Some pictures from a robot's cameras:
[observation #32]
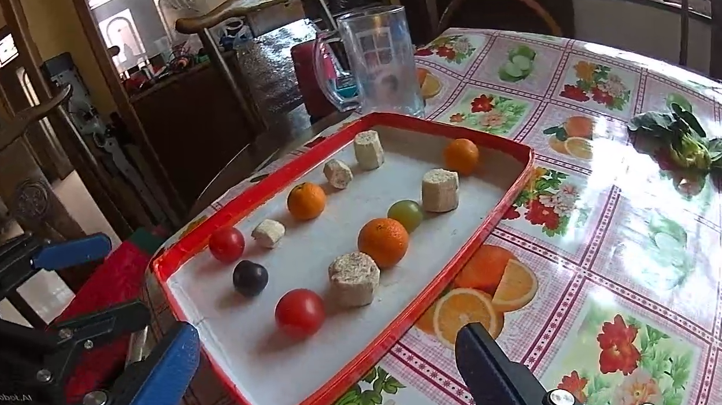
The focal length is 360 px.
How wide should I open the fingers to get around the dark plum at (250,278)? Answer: ~2.7 cm
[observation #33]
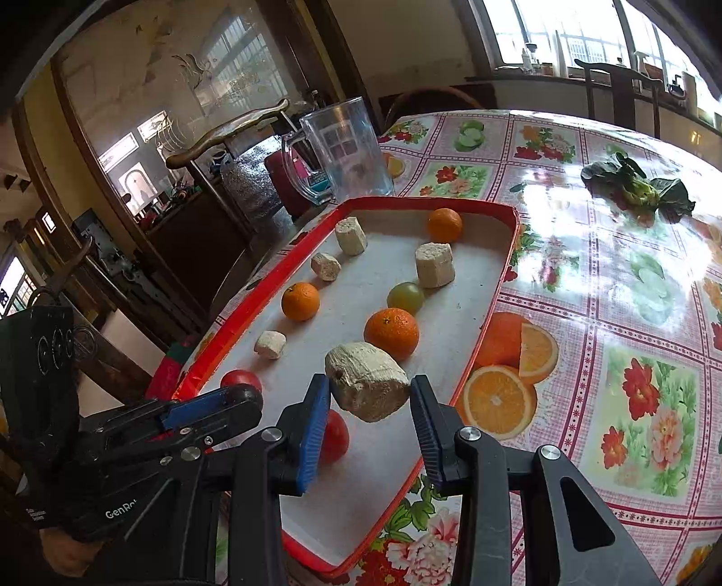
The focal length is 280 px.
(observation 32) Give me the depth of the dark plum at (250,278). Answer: ~25.8 cm
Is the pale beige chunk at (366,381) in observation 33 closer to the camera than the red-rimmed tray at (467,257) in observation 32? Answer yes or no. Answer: yes
